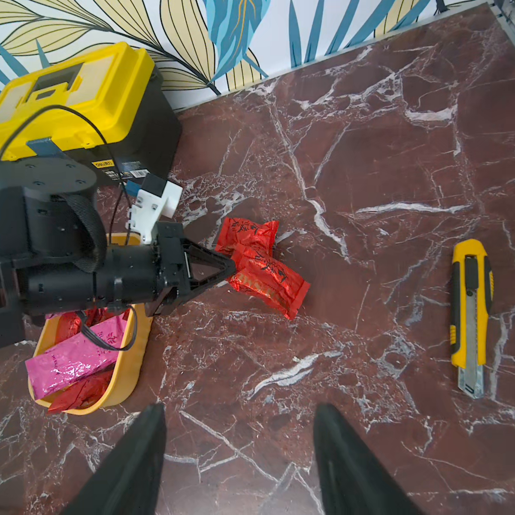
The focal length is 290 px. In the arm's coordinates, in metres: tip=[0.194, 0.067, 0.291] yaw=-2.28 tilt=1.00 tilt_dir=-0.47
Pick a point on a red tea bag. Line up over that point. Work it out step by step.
Red tea bag: at (240, 231)
Where the gripper would land: (324, 422)
Error right in the image ≈ -0.088 m
Error up in the image ≈ 0.232 m
Image right, in the arm's axes = (cos(yaw), sin(yaw)) = (cos(-2.28), sin(-2.28)) = (-0.651, -0.759)
Image up, in the arm's axes = (-sin(yaw), cos(yaw)) = (0.759, -0.651)
Move = error right * image right + error up * image up = -0.088 * (-0.651, -0.759) + 0.232 * (0.759, -0.651) = (0.233, -0.084) m
Target = tip + move = (0.194, 0.067) + (0.233, -0.084) = (0.427, -0.017) m
Length of the move = sqrt(0.233^2 + (-0.084)^2) = 0.248 m
Lined up before the move (within 0.02 m)? 0.248 >= 0.02, so no
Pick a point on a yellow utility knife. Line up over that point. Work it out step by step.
Yellow utility knife: at (472, 276)
Where the gripper would land: (324, 422)
Error right in the image ≈ 0.175 m
Error up in the image ≈ 0.133 m
Image right, in the arm's axes = (cos(yaw), sin(yaw)) = (cos(-2.28), sin(-2.28)) = (-0.651, -0.759)
Image up, in the arm's axes = (-sin(yaw), cos(yaw)) = (0.759, -0.651)
Move = error right * image right + error up * image up = 0.175 * (-0.651, -0.759) + 0.133 * (0.759, -0.651) = (-0.013, -0.219) m
Target = tip + move = (0.194, 0.067) + (-0.013, -0.219) = (0.181, -0.152) m
Length of the move = sqrt((-0.013)^2 + (-0.219)^2) = 0.219 m
Lined up before the move (within 0.02 m)? 0.219 >= 0.02, so no
